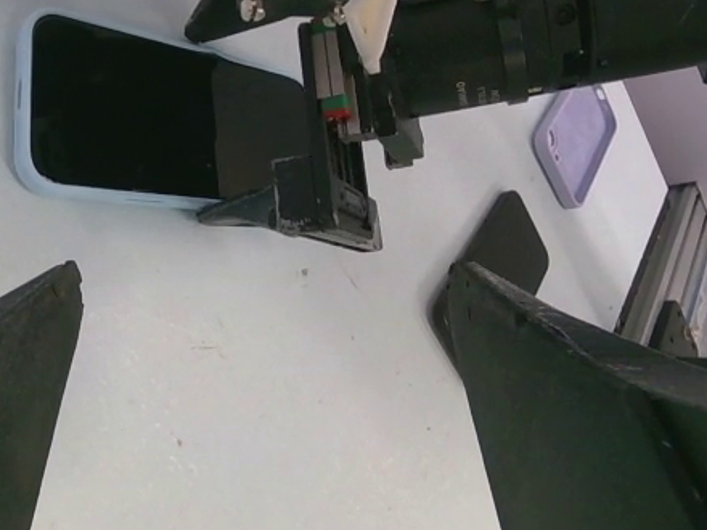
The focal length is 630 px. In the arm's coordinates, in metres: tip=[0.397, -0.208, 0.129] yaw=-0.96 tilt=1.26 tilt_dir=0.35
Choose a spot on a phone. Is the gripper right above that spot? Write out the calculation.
Phone: pixel (127, 114)
Going straight down, the gripper lands at: (71, 315)
Error right in the picture ≈ 0.014 m
Error up in the picture ≈ 0.085 m
Picture right, in the arm's axes = (cos(yaw), sin(yaw)) = (cos(-0.96), sin(-0.96)) = (0.574, -0.819)
Picture up, in the arm's axes = (-sin(yaw), cos(yaw)) = (0.819, 0.574)
Move = error right × picture right + error up × picture up = 0.014 × (0.574, -0.819) + 0.085 × (0.819, 0.574) = (0.078, 0.037) m
Target = tip + move = (0.397, -0.208) + (0.078, 0.037) = (0.475, -0.171) m
Length of the move = √(0.078² + 0.037²) = 0.086 m
Lined up (within 0.02 m)? 0.086 ≥ 0.02, so no
